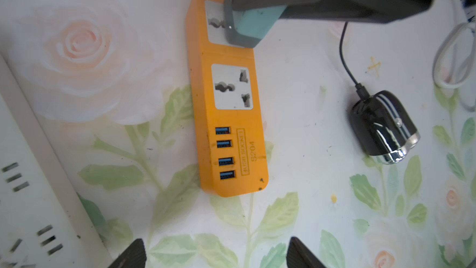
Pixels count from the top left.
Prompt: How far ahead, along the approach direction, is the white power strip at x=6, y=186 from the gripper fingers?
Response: ~2.3 cm.

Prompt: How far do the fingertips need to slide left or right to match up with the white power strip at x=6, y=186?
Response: 12.4 cm to the left.

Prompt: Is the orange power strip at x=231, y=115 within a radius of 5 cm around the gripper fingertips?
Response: No.

